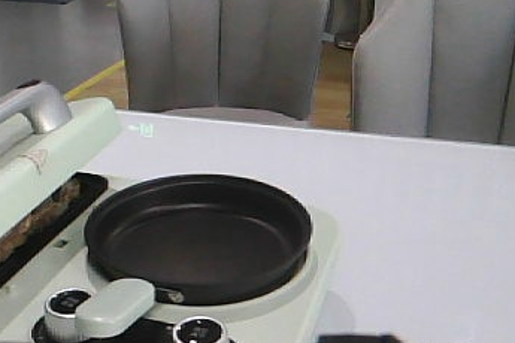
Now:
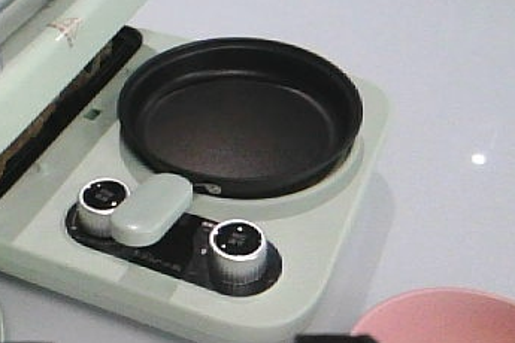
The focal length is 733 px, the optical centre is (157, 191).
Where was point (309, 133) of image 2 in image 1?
[265, 251]
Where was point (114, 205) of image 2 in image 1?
[78, 306]
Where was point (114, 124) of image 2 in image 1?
[81, 250]
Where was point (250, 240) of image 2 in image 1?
[211, 333]
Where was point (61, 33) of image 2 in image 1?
[31, 162]
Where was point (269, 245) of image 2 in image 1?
[231, 342]
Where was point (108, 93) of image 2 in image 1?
[75, 226]
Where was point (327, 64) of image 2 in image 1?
[277, 191]
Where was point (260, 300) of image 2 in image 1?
out of view
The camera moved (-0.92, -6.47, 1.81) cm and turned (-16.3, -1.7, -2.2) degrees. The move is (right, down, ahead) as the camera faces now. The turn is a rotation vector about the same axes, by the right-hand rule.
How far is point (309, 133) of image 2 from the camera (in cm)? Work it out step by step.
Match in image 1: (265, 251)
Lens distortion: small
Corrected for the turn = (265, 251) rotated by (16.3, 1.7, 2.2) degrees = (291, 45)
Shift in y = 45 − 133 = -88 px
Pixels from centre = 45 − 191 = -146 px
Depth = (focal length × move down − pixels from centre × move ahead) / shift = (733 × (-6.47) − (-146) × 1.81) / (-88) = (-4742.51 − (-264.26)) / (-88) = -4478.25 / (-88) = 50.9 cm
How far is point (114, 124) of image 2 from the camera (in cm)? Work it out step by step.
Match in image 1: (81, 250)
Lens distortion: small
Corrected for the turn = (81, 250) rotated by (16.3, 1.7, 2.2) degrees = (104, 37)
Shift in y = 37 − 124 = -87 px
Pixels from centre = 37 − 191 = -154 px
Depth = (focal length × move down − pixels from centre × move ahead) / shift = (733 × (-6.47) − (-154) × 1.81) / (-87) = (-4742.51 − (-278.74)) / (-87) = -4463.77 / (-87) = 51.3 cm
